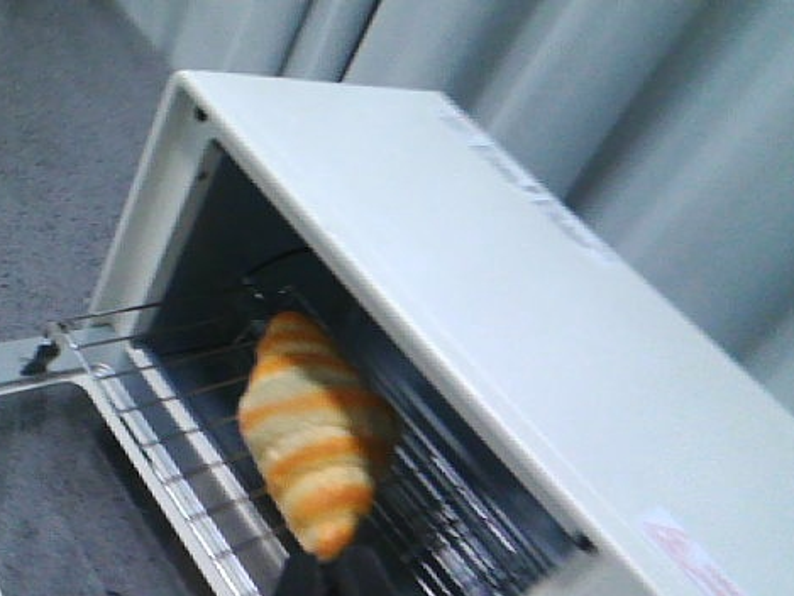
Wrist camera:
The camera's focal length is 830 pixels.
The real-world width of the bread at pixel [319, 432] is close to 0.091 metres.
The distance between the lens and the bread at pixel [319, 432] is 0.393 metres.
